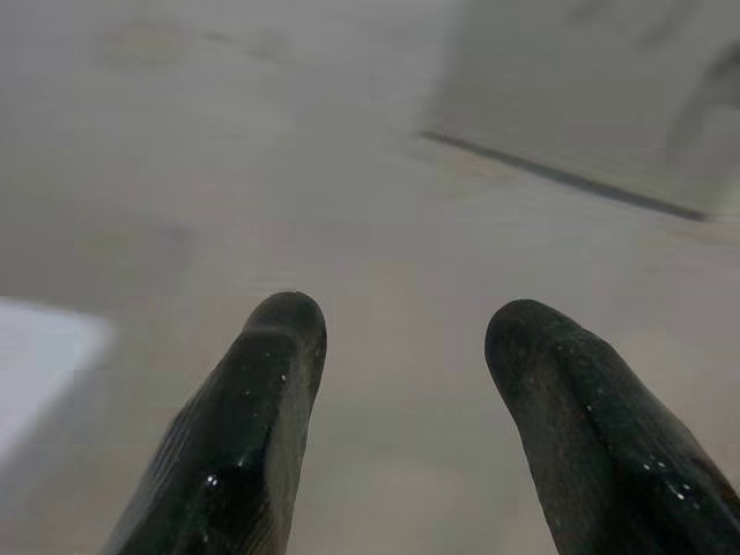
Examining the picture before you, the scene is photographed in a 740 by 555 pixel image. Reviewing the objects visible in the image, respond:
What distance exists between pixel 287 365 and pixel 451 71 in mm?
393

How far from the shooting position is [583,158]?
43.5 cm

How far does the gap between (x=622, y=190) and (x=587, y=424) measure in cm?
44.9

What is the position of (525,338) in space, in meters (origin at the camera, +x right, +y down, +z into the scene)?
(0.027, 0.011, 0.087)

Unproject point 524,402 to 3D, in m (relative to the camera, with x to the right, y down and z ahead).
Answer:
(0.027, 0.023, 0.087)

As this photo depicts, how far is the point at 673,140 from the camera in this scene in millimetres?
426

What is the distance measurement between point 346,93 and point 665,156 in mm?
298

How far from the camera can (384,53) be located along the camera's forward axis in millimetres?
401

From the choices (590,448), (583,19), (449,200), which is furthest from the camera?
(449,200)

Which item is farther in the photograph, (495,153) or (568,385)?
(495,153)

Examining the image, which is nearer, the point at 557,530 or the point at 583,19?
the point at 557,530

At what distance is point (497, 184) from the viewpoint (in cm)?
45.0

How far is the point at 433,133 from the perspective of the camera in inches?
16.90

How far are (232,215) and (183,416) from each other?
43.3 cm

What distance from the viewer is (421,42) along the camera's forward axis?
1.299ft

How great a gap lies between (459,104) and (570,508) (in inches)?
15.63

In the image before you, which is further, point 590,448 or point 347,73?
point 347,73

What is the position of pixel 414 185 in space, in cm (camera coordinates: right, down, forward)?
(3.6, -8.8, 45.3)

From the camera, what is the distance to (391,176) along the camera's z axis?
450 millimetres

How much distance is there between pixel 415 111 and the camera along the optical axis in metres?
0.42

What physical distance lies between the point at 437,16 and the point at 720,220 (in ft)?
1.11

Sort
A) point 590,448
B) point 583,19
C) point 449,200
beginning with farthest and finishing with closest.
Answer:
point 449,200 → point 583,19 → point 590,448

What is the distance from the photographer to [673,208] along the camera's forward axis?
0.46 meters
